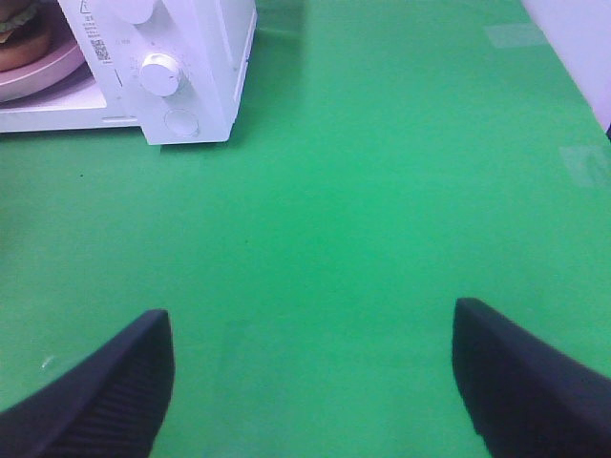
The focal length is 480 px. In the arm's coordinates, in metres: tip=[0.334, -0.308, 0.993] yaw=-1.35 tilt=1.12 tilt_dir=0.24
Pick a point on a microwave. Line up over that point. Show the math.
Microwave: pixel (159, 66)
Spot straight below the gripper: below the image
Error right in the image ≈ -0.135 m
Error up in the image ≈ 0.345 m
Image right, in the arm's axes = (cos(yaw), sin(yaw)) = (cos(-1.35), sin(-1.35)) = (0.219, -0.976)
Image up, in the arm's axes = (-sin(yaw), cos(yaw)) = (0.976, 0.219)
Move = error right · image right + error up · image up = -0.135 · (0.219, -0.976) + 0.345 · (0.976, 0.219) = (0.307, 0.207) m
New position = tip + move = (0.334, -0.308) + (0.307, 0.207) = (0.641, -0.101) m
Distance to move = √(0.307² + 0.207²) = 0.370 m
Lined up before moving (within 0.02 m)? 0.370 ≥ 0.02, so no
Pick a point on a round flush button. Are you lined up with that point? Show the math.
Round flush button: pixel (181, 121)
Spot straight below the gripper: below the image
Error right in the image ≈ -0.133 m
Error up in the image ≈ 0.361 m
Image right, in the arm's axes = (cos(yaw), sin(yaw)) = (cos(-1.35), sin(-1.35)) = (0.219, -0.976)
Image up, in the arm's axes = (-sin(yaw), cos(yaw)) = (0.976, 0.219)
Move = error right · image right + error up · image up = -0.133 · (0.219, -0.976) + 0.361 · (0.976, 0.219) = (0.323, 0.209) m
New position = tip + move = (0.334, -0.308) + (0.323, 0.209) = (0.657, -0.099) m
Distance to move = √(0.323² + 0.209²) = 0.385 m
Lined up (within 0.02 m)? 0.385 ≥ 0.02, so no
